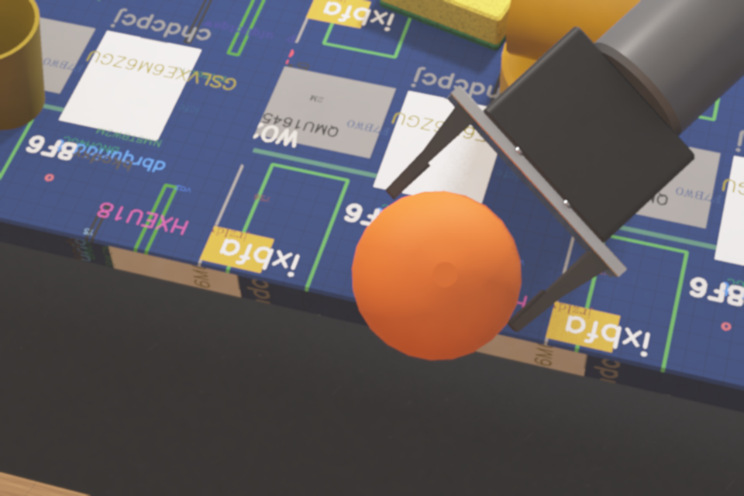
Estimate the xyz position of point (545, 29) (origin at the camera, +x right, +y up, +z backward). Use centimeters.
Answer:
(11.8, 14.8, -102.1)

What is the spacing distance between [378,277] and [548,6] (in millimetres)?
387

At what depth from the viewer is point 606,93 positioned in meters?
0.715

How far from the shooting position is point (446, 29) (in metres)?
1.158

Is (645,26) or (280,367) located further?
(280,367)

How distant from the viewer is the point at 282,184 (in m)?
1.075

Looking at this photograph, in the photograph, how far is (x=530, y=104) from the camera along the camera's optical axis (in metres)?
0.713

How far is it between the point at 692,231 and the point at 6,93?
49.3 centimetres

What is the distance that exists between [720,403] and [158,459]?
0.909 metres

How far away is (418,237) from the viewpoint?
68.2 centimetres

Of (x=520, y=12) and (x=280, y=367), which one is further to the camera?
(x=280, y=367)

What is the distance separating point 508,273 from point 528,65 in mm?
428

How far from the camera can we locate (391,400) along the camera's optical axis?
1791 millimetres

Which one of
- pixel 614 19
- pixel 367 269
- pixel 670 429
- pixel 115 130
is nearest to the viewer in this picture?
pixel 367 269

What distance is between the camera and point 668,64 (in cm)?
69.9

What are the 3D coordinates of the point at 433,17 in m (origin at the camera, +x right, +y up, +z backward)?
(0.047, 0.177, -1.156)

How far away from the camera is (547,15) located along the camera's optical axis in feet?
3.327

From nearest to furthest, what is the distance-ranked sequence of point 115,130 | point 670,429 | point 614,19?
point 614,19
point 115,130
point 670,429

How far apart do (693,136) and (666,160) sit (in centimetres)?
39.2

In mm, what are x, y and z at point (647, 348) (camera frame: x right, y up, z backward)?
(180, -66, -986)

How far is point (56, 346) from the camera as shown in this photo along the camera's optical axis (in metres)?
1.846

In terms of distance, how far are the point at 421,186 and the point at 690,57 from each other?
39.0 centimetres
